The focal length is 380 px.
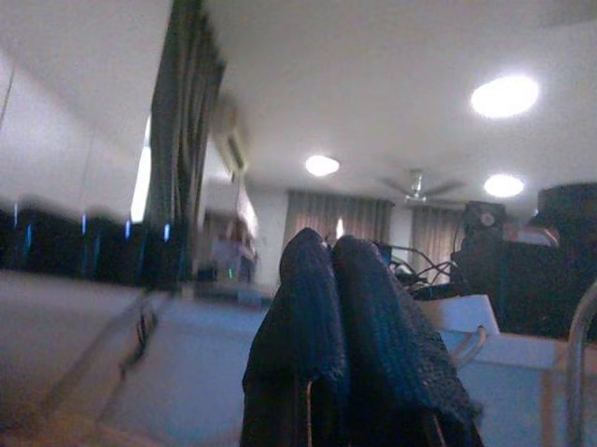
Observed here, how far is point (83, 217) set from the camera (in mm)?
585

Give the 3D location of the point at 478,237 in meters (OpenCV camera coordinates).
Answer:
(0.313, 0.021, 0.679)

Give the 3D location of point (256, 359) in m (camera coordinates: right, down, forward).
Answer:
(-0.008, 0.023, 0.066)

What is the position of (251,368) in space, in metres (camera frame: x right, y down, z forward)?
(-0.009, 0.025, 0.066)

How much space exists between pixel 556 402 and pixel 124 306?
1.905ft

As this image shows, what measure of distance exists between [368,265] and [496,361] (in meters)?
0.522

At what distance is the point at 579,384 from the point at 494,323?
0.131 metres

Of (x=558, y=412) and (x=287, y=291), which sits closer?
(x=287, y=291)

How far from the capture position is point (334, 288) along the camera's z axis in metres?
0.072

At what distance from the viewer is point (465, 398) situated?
0.061 m

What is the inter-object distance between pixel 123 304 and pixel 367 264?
490 mm

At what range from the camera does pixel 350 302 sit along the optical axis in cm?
7.0

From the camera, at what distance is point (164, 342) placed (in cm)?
49.4

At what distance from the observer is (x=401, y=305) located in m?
0.068

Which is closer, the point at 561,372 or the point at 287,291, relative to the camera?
the point at 287,291

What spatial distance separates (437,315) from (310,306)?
480 mm

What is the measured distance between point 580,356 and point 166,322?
1.692ft

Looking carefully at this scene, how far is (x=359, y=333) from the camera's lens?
0.211 feet

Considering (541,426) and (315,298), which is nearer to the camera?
(315,298)

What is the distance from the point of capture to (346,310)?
0.069m

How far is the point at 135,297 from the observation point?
0.491 m
